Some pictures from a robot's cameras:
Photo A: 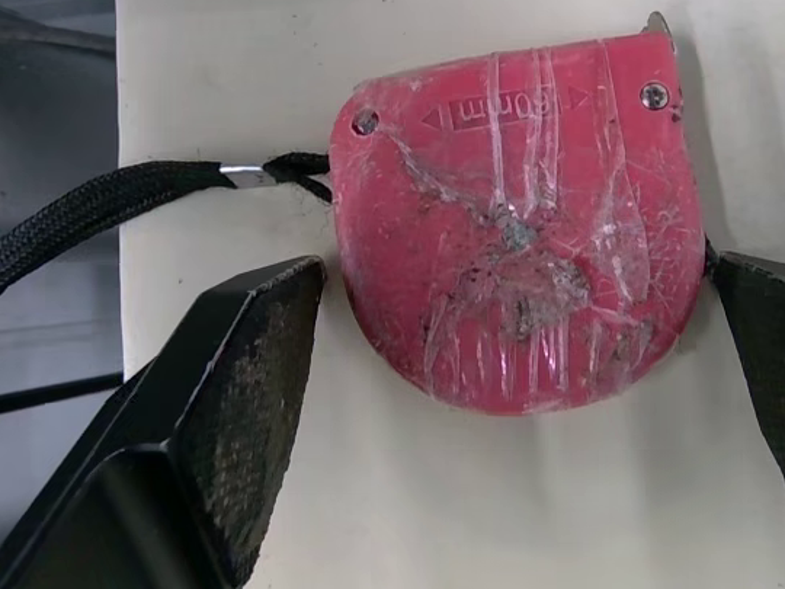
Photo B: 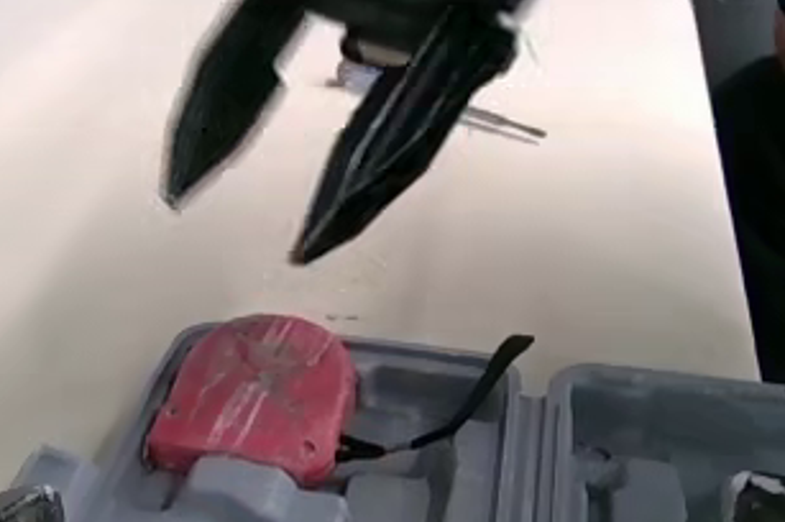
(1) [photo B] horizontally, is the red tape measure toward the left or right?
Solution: Left.
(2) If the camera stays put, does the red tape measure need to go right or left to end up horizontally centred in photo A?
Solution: Left.
